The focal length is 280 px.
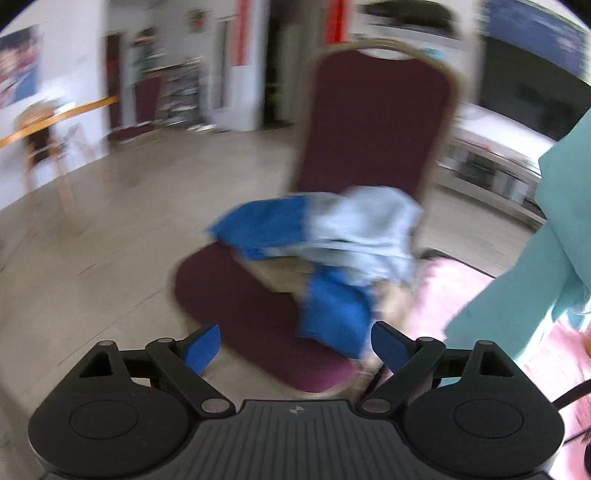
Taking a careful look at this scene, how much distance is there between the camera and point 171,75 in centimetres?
313.5

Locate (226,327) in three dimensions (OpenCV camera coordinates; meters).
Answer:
(-0.112, 0.103, 0.411)

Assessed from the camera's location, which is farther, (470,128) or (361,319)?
(470,128)

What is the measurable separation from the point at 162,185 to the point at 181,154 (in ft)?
2.717

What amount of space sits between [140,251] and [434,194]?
2.171 m

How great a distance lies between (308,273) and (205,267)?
7.92 inches

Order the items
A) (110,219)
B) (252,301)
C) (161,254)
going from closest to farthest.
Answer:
(252,301), (161,254), (110,219)

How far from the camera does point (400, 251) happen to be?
47.1cm

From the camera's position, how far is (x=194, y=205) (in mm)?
1607

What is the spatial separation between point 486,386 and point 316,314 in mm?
335

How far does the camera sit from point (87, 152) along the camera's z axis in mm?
2242

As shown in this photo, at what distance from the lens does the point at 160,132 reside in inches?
130.37

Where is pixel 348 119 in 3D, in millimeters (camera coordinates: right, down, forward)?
(117, -331, 573)

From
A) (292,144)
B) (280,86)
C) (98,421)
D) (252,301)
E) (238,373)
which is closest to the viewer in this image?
(98,421)

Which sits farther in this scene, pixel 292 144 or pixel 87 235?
pixel 292 144

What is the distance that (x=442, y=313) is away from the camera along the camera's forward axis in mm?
526

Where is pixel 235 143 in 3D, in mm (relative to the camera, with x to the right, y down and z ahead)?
(-700, -1326, 2831)

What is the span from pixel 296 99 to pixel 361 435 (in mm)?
4079

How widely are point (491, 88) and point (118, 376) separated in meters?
2.677

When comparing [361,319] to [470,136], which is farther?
[470,136]

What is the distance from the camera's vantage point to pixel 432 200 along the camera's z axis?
1.955 m

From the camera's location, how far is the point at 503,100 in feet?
4.982

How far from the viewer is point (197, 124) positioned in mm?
3413
